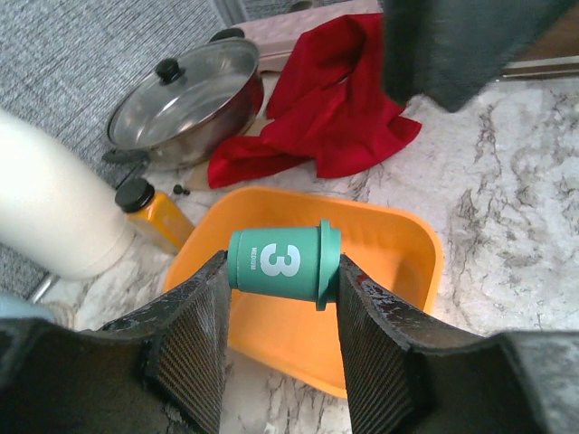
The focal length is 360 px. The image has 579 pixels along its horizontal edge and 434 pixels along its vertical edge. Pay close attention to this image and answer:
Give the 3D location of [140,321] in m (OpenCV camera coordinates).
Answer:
(-0.033, 0.023, 0.078)

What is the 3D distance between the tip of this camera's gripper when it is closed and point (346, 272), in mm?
40

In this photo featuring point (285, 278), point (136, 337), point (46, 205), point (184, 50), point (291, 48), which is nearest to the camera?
point (136, 337)

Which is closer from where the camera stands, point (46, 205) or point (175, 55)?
point (46, 205)

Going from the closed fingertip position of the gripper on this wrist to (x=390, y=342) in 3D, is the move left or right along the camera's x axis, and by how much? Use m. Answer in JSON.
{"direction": "right", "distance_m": 0.025}

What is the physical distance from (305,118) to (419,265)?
0.27 metres

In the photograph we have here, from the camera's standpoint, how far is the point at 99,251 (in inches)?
18.02

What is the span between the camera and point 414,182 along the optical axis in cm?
40.9

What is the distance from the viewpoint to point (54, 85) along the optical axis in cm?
52.5

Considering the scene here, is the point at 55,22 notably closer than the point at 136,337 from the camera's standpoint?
No

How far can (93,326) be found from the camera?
429mm

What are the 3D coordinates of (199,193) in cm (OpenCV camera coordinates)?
(-13.0, -3.5, 51.3)

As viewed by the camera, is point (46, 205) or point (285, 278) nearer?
point (285, 278)

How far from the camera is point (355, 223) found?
1.159 feet

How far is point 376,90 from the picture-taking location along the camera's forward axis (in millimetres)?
457

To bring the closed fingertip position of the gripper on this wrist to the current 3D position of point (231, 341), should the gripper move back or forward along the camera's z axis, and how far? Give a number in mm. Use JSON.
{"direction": "forward", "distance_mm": 142}

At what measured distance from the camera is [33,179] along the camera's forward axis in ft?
1.25

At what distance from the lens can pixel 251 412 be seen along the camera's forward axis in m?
0.31

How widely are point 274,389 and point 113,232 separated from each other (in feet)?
0.97

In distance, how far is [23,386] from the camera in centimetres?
3.4

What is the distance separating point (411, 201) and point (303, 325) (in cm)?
18.1

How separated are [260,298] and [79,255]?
0.25 m

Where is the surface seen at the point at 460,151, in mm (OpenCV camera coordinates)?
(202, -79, 416)

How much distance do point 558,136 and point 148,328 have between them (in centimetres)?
46.7

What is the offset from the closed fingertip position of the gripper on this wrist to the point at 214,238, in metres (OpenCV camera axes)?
(-0.077, 0.004, 0.247)

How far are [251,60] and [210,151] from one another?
16.4cm

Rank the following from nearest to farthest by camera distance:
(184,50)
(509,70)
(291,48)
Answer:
(509,70)
(291,48)
(184,50)
